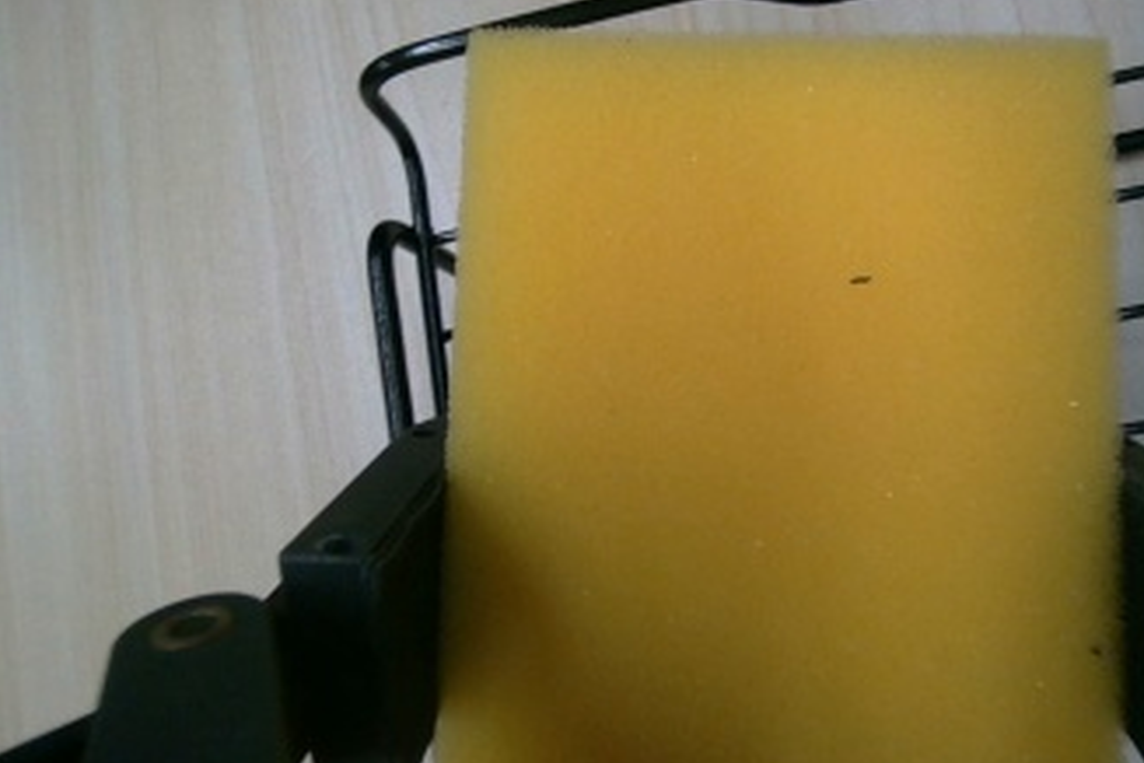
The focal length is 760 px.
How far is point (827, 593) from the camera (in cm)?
7.3
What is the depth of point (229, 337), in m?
0.179
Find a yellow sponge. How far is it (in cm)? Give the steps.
Pixel: (778, 610)
Edges: (453, 425), (1114, 425)
Size in pixels = 1114 − 453 = 661 px
Actual size ≈ 6.5 cm
Distance from the camera = focal length × actual size / size in pixels = 760 × 6.5 / 661 = 7.5 cm
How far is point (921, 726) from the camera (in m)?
0.072
